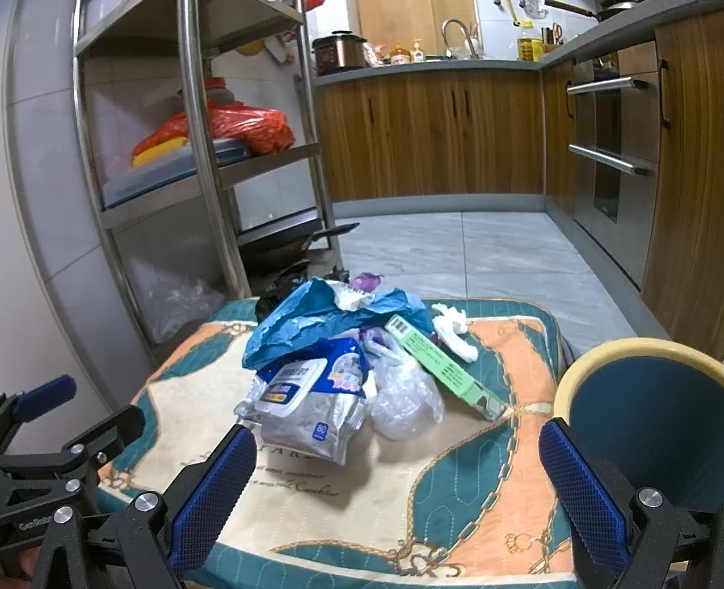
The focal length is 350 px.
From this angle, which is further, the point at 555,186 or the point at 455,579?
the point at 555,186

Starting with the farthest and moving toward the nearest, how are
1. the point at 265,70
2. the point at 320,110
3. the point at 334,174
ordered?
the point at 334,174 → the point at 320,110 → the point at 265,70

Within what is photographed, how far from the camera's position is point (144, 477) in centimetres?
27.3

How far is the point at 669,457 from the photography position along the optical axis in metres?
0.267

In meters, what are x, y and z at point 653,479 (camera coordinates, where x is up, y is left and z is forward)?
(-0.231, -0.372, 0.283)

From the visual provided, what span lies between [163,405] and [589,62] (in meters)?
1.318

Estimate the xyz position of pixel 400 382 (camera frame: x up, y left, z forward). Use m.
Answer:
(-0.071, -0.031, 0.277)

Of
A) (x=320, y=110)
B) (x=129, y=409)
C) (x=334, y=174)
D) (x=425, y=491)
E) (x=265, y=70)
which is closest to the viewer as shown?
(x=129, y=409)

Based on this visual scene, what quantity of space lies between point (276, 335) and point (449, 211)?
5.228ft

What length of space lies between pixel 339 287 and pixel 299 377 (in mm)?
100

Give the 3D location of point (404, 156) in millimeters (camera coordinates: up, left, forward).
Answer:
(701, -202, 1666)

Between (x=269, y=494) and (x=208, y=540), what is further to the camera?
(x=269, y=494)

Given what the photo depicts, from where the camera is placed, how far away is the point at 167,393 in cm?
39.6

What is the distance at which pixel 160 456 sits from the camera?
0.298 meters

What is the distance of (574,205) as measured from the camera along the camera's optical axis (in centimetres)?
112.4

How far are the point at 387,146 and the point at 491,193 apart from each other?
57.4 centimetres

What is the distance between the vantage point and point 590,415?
0.294 m

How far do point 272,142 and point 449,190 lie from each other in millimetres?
1226

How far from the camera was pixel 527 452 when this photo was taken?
0.238m

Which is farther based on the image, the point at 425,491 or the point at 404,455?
the point at 404,455

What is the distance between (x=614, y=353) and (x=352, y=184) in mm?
1681

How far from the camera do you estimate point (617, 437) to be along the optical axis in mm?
316

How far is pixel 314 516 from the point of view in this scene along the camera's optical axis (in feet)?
0.743
